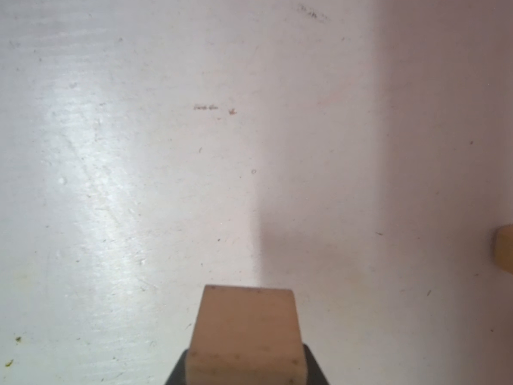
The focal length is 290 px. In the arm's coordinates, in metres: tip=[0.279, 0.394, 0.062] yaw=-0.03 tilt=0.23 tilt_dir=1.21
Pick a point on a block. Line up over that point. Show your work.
Block: pixel (245, 363)
Where the gripper would land: (251, 362)
Gap right in the picture ≈ -0.004 m
Gap up in the picture ≈ 0.018 m
Picture right, in the arm's axes = (cos(yaw), sin(yaw)) = (cos(-0.03), sin(-0.03)) = (1.000, -0.030)
Picture up, in the arm's axes = (-sin(yaw), cos(yaw)) = (0.030, 1.000)
Move = gap right · picture right + gap up · picture up = -0.004 · (1.000, -0.030) + 0.018 · (0.030, 1.000) = (-0.003, 0.018) m
Target = tip + move = (0.279, 0.394) + (-0.003, 0.018) = (0.276, 0.412) m
Length of the move = √((-0.003)² + 0.018²) = 0.018 m
Lined up before moving (within 0.02 m)? 0.018 < 0.02, so yes
